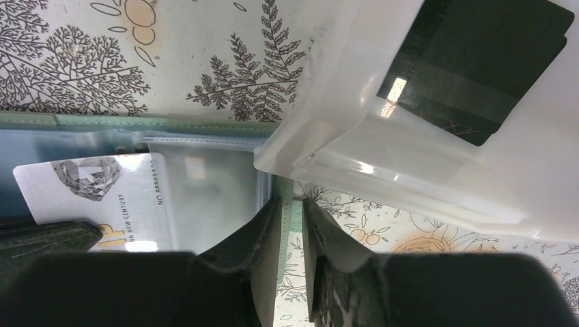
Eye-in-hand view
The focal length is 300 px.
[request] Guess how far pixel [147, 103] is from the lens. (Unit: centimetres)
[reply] ~12.5 cm
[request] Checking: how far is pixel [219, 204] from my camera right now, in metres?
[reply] ~0.145 m
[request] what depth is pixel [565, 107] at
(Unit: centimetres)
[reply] ~13.7 cm
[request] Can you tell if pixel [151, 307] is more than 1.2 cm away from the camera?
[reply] yep
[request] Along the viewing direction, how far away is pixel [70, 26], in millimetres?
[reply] ~109 mm
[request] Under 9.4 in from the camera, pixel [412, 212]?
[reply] yep
